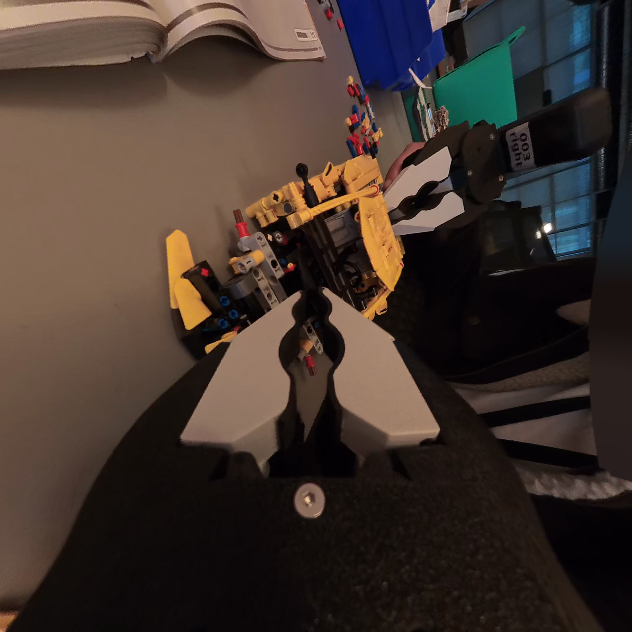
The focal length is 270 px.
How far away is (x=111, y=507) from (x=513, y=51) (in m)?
7.256

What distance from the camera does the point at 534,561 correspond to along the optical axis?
45 mm

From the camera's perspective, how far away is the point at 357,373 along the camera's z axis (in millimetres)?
83

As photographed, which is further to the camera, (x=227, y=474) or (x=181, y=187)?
(x=181, y=187)

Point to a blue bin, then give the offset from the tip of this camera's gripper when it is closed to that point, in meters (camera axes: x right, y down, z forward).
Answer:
[386,37], offset (0.095, -0.360, 0.204)

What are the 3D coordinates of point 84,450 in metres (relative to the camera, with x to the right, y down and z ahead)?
(-0.087, 0.050, 0.099)

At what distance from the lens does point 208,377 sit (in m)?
0.081

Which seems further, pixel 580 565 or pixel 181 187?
pixel 580 565

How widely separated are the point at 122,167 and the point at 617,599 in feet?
1.230

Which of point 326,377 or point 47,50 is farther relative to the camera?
point 326,377

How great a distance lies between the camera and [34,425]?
90mm

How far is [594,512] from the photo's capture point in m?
0.193

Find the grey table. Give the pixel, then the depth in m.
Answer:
[102,171], 0.116 m

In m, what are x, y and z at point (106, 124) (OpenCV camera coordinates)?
(-0.094, -0.086, 0.119)

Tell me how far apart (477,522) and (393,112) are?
2.180 ft

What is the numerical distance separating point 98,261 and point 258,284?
0.228ft

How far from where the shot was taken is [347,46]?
0.370 metres

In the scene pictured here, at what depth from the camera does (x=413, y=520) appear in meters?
0.047

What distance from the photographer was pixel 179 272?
131mm
